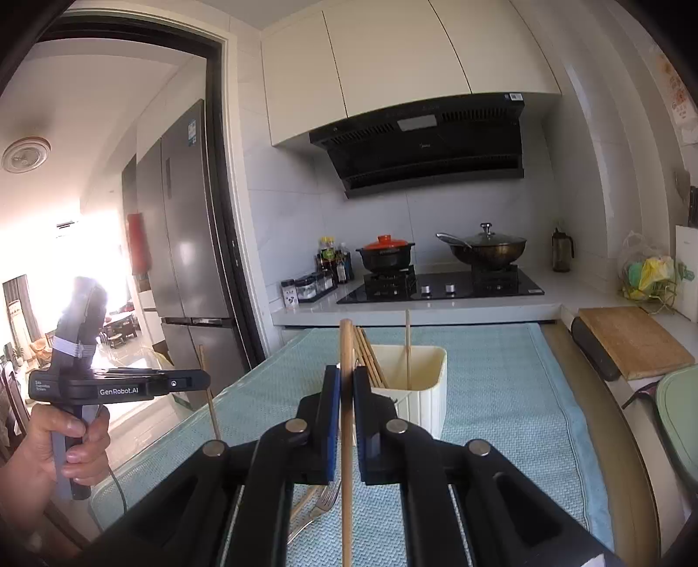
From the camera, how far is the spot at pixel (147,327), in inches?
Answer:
88.3 in
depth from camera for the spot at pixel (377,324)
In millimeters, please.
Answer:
857 mm
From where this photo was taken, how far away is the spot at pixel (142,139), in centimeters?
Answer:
112.0 cm
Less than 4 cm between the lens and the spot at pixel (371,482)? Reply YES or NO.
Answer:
NO
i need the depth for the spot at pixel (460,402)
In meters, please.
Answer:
0.436 m
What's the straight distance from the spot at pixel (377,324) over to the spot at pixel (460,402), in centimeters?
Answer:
44.9 cm
